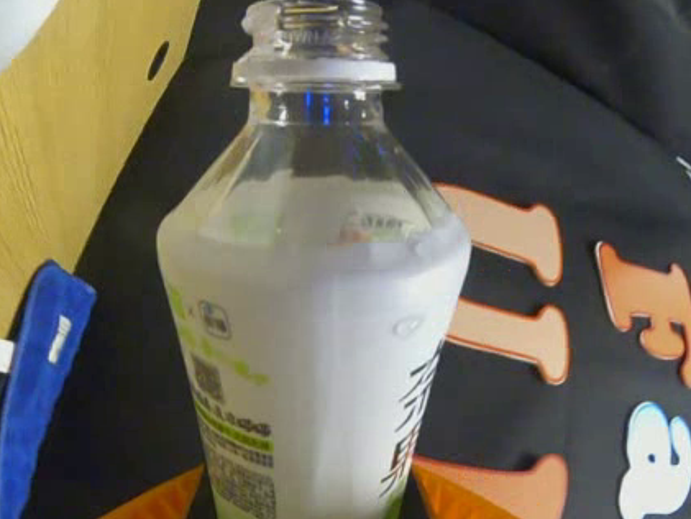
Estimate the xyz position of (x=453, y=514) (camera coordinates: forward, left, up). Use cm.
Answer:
(11.5, -2.8, -7.1)

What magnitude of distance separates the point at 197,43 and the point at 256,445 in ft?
2.376

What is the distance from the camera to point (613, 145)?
40.85 inches

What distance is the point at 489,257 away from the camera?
0.735 metres

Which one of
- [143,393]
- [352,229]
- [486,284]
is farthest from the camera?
[486,284]

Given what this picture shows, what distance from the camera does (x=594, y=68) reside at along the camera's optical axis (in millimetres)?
946

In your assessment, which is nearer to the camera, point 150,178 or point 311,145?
point 311,145

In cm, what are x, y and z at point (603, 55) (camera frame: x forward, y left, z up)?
(91.2, -53.1, 46.0)

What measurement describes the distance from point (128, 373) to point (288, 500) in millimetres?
475

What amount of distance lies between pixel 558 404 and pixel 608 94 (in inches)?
30.64

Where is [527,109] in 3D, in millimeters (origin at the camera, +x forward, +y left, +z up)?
(910, -342, 312)

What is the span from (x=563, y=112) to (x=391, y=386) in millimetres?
1040

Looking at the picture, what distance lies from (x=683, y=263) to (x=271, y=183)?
48.46 inches

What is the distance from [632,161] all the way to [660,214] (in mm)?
150

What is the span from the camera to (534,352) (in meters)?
0.698

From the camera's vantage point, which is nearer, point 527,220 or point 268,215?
point 268,215

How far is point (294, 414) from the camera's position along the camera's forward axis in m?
0.091

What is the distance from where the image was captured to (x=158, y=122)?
0.643 metres

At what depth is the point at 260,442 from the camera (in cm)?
9.6

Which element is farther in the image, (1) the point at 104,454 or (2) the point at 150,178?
(2) the point at 150,178

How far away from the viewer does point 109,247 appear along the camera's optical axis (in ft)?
1.856

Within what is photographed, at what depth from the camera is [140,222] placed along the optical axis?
1.930 ft

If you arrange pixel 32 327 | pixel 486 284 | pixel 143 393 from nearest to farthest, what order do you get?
pixel 32 327, pixel 143 393, pixel 486 284
